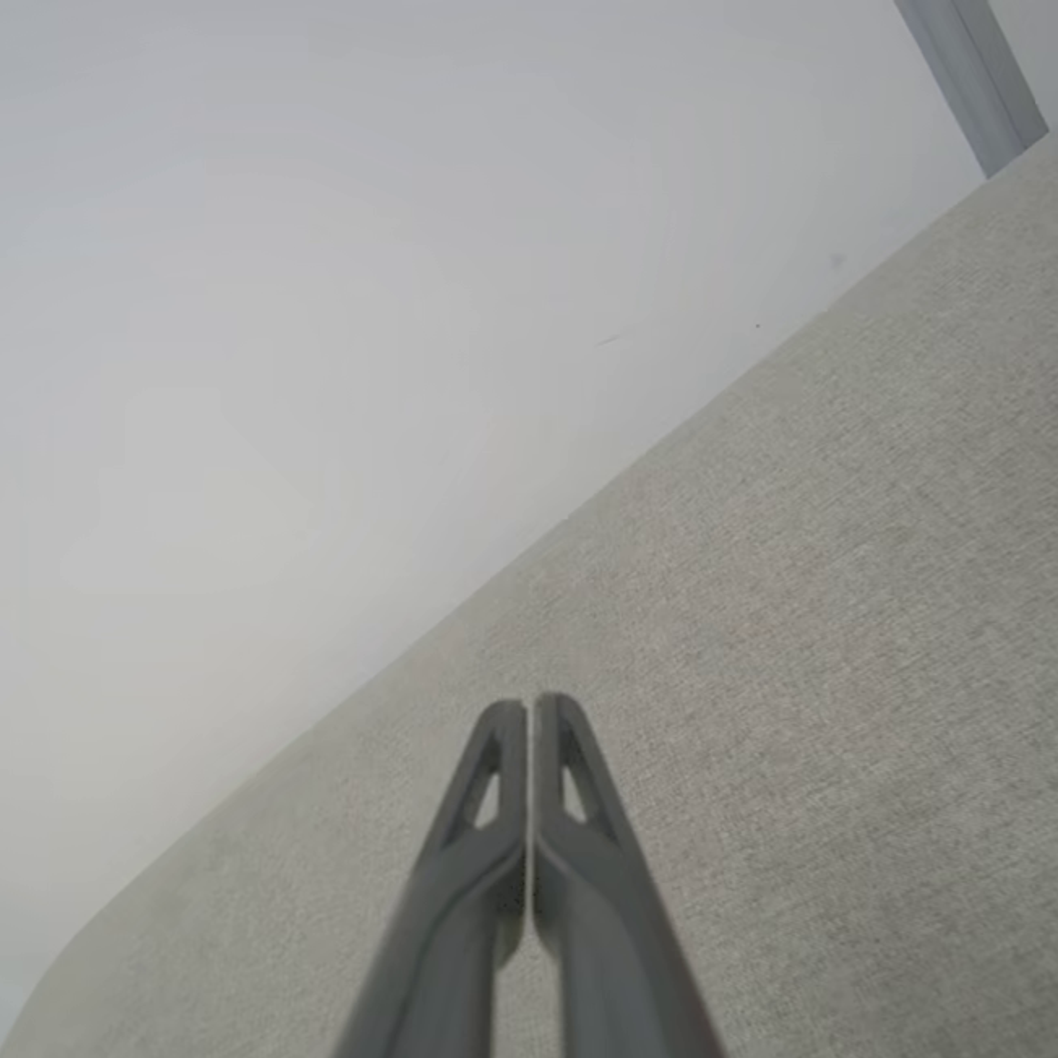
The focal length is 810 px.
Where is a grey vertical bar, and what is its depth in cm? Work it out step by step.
Pixel: (959, 62)
Edges: (941, 89), (1011, 54)
Span in pixels = √((1011 - 941)² + (89 - 54)²) = 78 px
Actual span ≈ 4.8 cm
Depth = focal length × actual span / span in pixels = 810 × 4.8 / 78 = 49.8 cm
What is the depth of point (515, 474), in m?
0.625
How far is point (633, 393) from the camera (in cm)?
59.9
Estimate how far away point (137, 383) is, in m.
0.562
